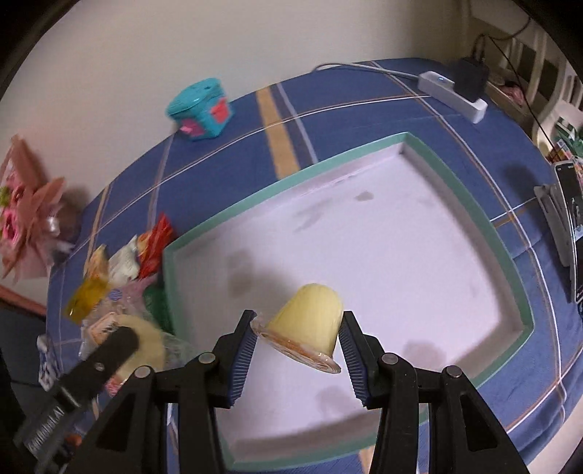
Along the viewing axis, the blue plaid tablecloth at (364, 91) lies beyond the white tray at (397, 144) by 0.066 m.
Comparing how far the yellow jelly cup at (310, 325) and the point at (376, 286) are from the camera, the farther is the point at (376, 286).
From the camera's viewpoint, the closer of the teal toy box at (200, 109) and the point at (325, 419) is the point at (325, 419).
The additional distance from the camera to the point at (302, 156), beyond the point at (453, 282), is 0.084 m.
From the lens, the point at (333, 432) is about 0.140 m away.
